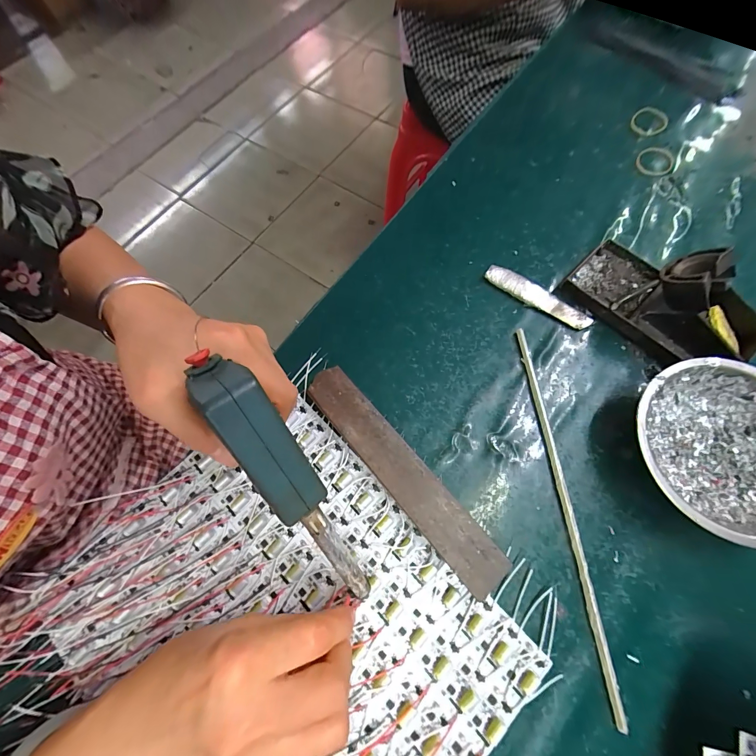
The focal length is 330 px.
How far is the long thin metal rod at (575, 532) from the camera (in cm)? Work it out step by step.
Edge pixels: (519, 329), (623, 735)
Actual size ~ 32.0 cm
Apparent size = sqrt((623 - 519)**2 + (735 - 329)**2) = 419 px
Depth = focal length * actual size / apparent size = 330 * 32.0 / 419 = 25.2 cm
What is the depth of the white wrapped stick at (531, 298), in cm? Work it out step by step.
Edge pixels: (487, 268), (587, 328)
Actual size ~ 10.7 cm
Apparent size = sqrt((587 - 487)**2 + (328 - 268)**2) = 117 px
Depth = focal length * actual size / apparent size = 330 * 10.7 / 117 = 30.2 cm
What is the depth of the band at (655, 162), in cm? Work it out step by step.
Edge pixels: (634, 162), (675, 162)
Actual size ~ 4.3 cm
Apparent size = 675 - 634 = 41 px
Depth = focal length * actual size / apparent size = 330 * 4.3 / 41 = 34.6 cm
